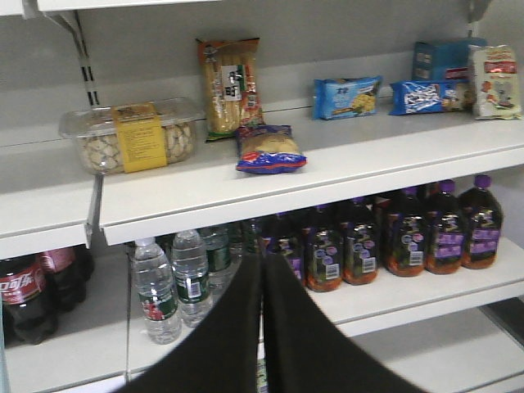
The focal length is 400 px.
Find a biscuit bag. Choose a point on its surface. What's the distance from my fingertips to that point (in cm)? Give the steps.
Where the fingertips would meet: pixel (261, 283), depth ≈ 12.0 cm
Biscuit bag: pixel (233, 106), depth ≈ 83.2 cm
Forward = object depth - fingertip depth = 83.2 - 12.0 = 71.2 cm
Right of the fingertips ≈ -5.6 cm
Down from the fingertips ≈ -18.5 cm
Distance = √(forward² + right² + down²) = √(71.2² + (-5.6)² + (-18.5)²) = 73.8 cm
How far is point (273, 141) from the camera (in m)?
0.642
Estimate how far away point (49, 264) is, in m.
0.764
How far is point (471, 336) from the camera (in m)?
0.999
